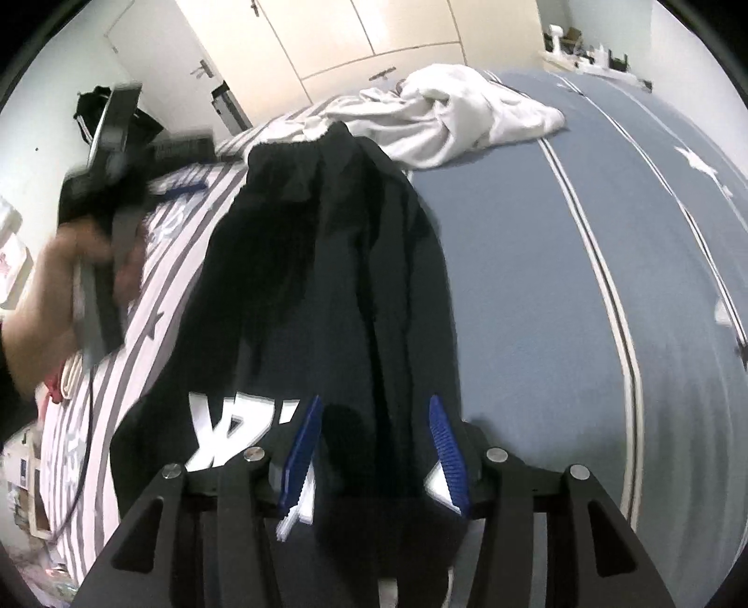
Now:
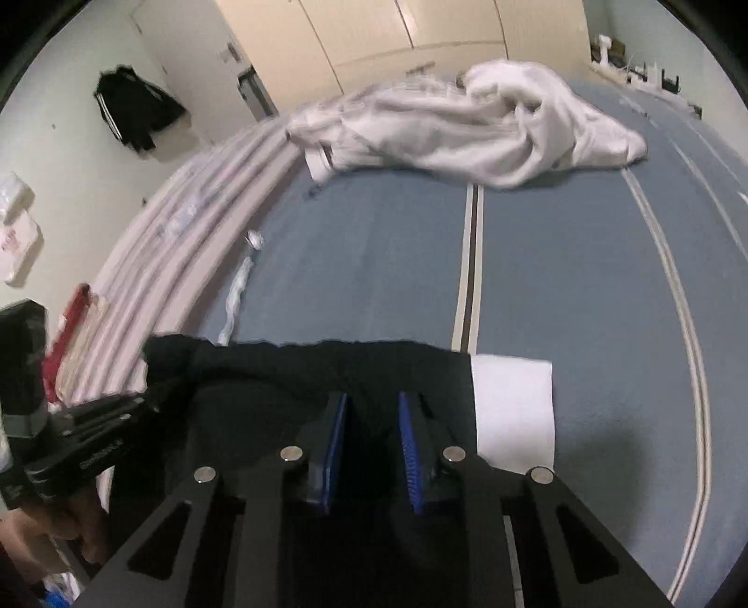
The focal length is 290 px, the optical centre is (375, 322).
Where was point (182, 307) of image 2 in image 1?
[178, 290]
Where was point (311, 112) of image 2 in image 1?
[279, 125]
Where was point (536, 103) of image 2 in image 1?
[446, 99]
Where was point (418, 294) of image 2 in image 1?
hidden
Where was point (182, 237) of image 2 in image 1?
[173, 240]
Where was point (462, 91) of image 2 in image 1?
[397, 95]
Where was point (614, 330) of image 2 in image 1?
[511, 253]
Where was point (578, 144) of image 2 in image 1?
[495, 125]
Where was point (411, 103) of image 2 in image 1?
[350, 112]
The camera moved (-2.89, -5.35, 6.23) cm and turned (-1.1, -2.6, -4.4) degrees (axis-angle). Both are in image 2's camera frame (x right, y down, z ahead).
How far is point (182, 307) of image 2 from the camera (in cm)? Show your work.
Match in image 1: (178, 290)
Lens distortion: too large to triangulate
Estimated depth ≈ 28.4 cm
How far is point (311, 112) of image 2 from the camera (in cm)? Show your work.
Match in image 1: (279, 125)
Lens distortion: too large to triangulate
Estimated depth ≈ 31.3 cm
